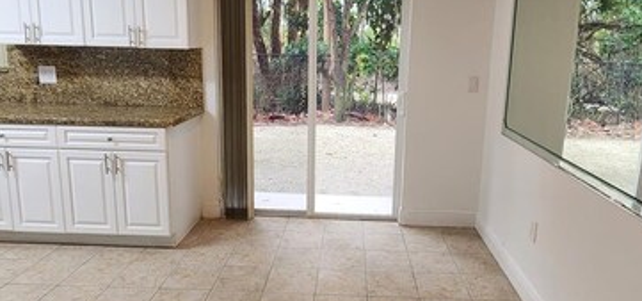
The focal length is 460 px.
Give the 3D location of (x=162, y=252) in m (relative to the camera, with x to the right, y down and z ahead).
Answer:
(-1.05, 0.67, 3.16)

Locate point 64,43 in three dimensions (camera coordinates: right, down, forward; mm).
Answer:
(-1726, -728, 3161)

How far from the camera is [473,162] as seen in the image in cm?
350

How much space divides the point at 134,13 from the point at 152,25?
14 centimetres

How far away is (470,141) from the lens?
346 cm

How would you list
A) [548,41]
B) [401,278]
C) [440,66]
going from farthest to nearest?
[440,66], [401,278], [548,41]

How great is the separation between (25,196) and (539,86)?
329 cm

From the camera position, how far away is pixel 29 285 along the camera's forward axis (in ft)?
8.92

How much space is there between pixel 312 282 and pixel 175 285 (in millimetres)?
791

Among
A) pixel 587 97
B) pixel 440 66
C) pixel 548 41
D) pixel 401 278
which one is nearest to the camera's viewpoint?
pixel 587 97

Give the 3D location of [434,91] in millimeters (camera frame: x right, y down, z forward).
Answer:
(857, -443, 3386)

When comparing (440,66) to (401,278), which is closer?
(401,278)

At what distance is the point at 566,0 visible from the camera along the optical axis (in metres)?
2.17

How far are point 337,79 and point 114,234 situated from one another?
192 cm

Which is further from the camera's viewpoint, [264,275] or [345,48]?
[345,48]

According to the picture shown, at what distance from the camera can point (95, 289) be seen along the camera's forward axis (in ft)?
8.82

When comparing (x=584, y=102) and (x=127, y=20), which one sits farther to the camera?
(x=127, y=20)

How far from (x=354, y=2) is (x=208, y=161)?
1.67m

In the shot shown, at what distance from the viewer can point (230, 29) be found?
11.2 feet

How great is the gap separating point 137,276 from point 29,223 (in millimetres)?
962

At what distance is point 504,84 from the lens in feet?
9.82

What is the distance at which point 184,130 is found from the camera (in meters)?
3.30

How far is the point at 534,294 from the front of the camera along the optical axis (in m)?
2.44
